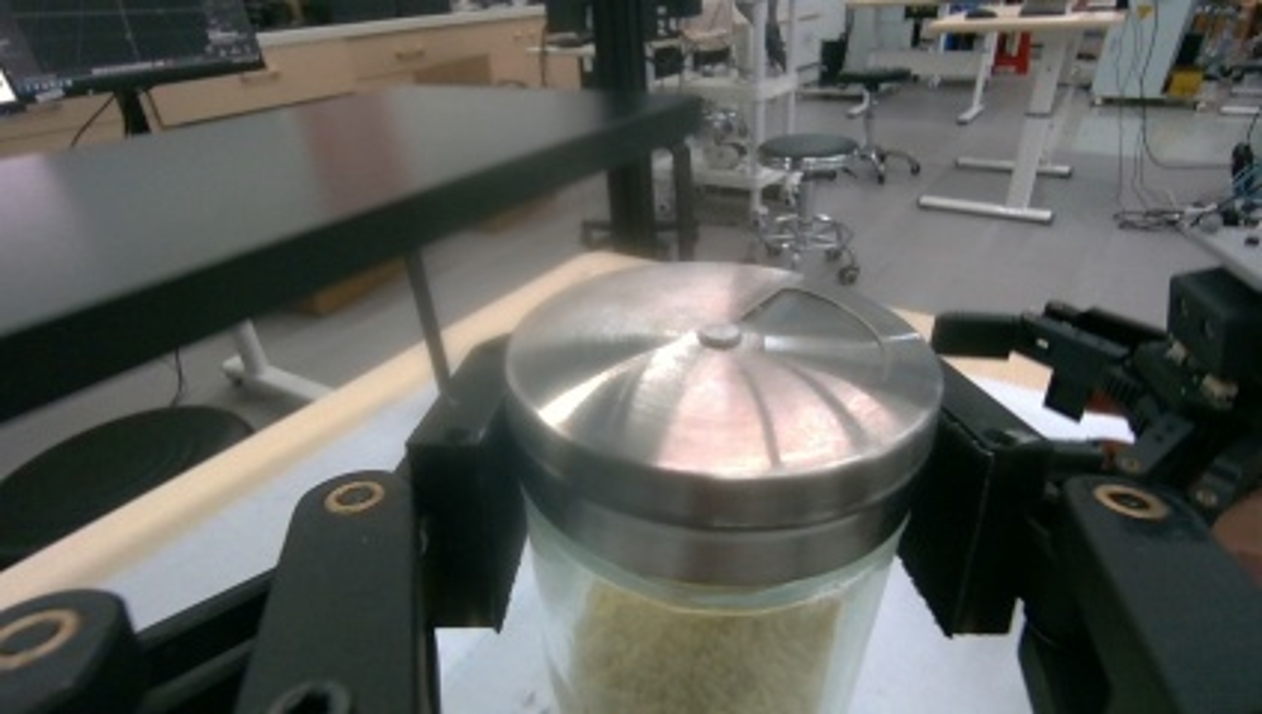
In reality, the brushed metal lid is 4.6 centimeters wide.
